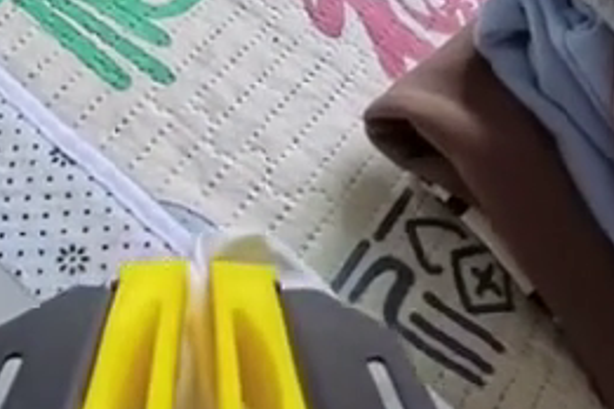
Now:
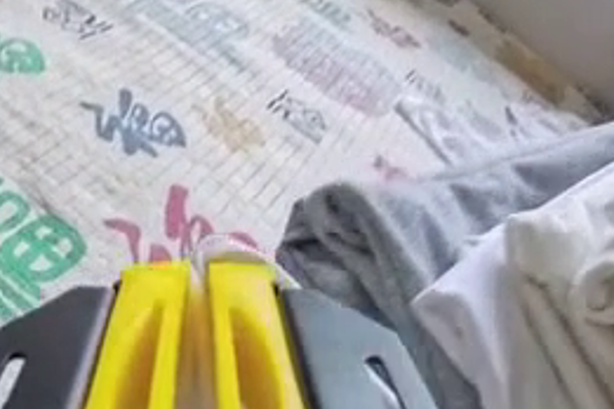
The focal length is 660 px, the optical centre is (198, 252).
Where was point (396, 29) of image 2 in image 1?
out of view
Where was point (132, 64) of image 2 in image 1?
out of view
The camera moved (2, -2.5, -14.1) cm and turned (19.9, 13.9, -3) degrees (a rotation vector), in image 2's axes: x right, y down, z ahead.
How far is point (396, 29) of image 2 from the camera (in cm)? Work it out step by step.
In image 1: out of view, so can't triangulate
Depth by eye ≈ 103.0 cm
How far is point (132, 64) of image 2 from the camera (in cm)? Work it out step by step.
In image 1: out of view, so can't triangulate
Depth by eye ≈ 62.5 cm
